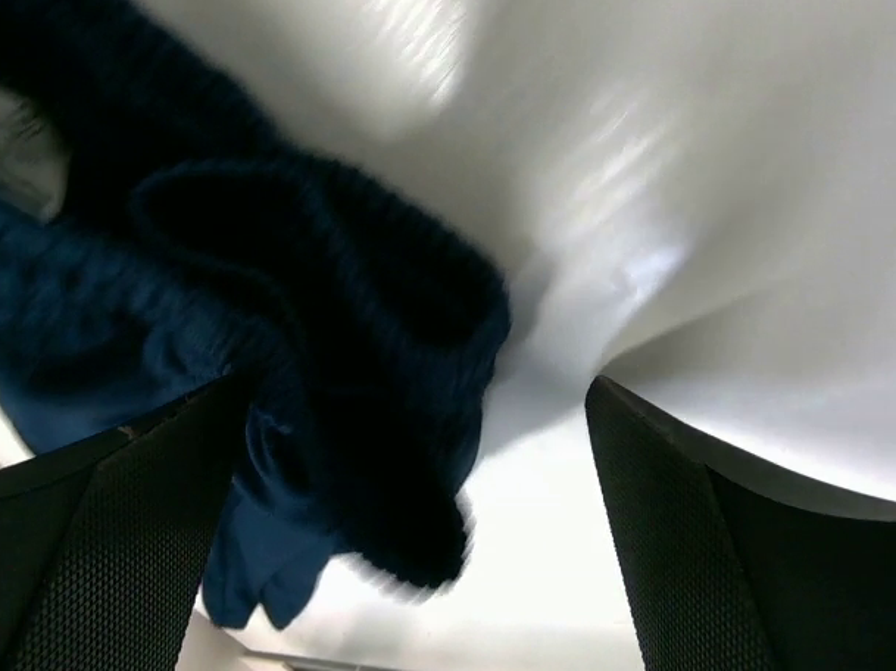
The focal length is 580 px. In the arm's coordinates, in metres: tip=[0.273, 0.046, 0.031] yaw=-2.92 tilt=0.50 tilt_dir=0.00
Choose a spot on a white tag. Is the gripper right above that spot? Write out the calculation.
White tag: pixel (8, 149)
Going straight down, the gripper lands at: (415, 387)
Gap right in the image ≈ -0.090 m
Gap up in the image ≈ 0.055 m
Image right, in the arm's axes = (cos(yaw), sin(yaw)) = (cos(-2.92), sin(-2.92)) = (-0.976, -0.220)
Image up, in the arm's axes = (-sin(yaw), cos(yaw)) = (0.220, -0.976)
Move = gap right × image right + gap up × image up = -0.090 × (-0.976, -0.220) + 0.055 × (0.220, -0.976) = (0.100, -0.034) m
Goal = tip + move = (0.273, 0.046) + (0.100, -0.034) = (0.373, 0.012) m
Length of the move = √(0.100² + (-0.034)²) = 0.106 m
Lined up (within 0.02 m)? 0.106 ≥ 0.02, so no
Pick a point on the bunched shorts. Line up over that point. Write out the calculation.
Bunched shorts: pixel (352, 333)
Going straight down, the gripper lands at: (415, 387)
Gap right in the image ≈ -0.015 m
Gap up in the image ≈ 0.015 m
Image right, in the arm's axes = (cos(yaw), sin(yaw)) = (cos(-2.92), sin(-2.92)) = (-0.976, -0.220)
Image up, in the arm's axes = (-sin(yaw), cos(yaw)) = (0.220, -0.976)
Move = gap right × image right + gap up × image up = -0.015 × (-0.976, -0.220) + 0.015 × (0.220, -0.976) = (0.018, -0.011) m
Goal = tip + move = (0.273, 0.046) + (0.018, -0.011) = (0.291, 0.035) m
Length of the move = √(0.018² + (-0.011)²) = 0.021 m
Lined up before moving (within 0.02 m)? 0.021 ≥ 0.02, so no
